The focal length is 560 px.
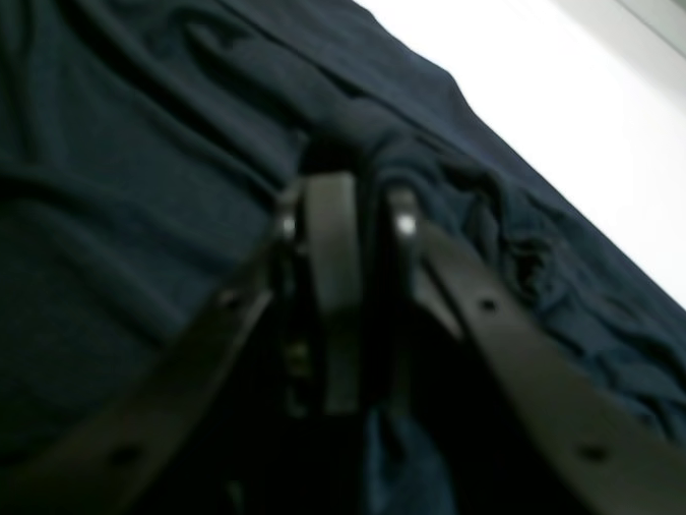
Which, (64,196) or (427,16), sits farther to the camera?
(427,16)

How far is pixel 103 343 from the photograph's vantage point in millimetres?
253

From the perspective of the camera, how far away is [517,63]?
0.42 meters

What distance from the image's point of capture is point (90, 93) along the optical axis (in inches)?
12.13

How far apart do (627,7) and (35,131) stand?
0.49m

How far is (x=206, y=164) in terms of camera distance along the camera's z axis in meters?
0.31

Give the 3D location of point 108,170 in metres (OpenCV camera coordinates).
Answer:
(-0.120, -0.045, 0.291)

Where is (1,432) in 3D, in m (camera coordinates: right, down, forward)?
(-0.137, 0.070, 0.228)

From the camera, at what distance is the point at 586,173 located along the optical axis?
39.1cm

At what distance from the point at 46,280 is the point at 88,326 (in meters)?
0.03

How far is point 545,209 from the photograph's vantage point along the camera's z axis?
1.185ft

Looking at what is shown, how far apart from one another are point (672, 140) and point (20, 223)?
1.502ft

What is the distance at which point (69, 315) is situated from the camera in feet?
0.84

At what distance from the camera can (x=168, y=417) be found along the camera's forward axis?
0.06m

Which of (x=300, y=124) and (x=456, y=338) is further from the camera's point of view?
(x=300, y=124)

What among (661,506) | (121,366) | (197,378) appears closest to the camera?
(661,506)

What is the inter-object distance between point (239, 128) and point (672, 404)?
0.30 metres
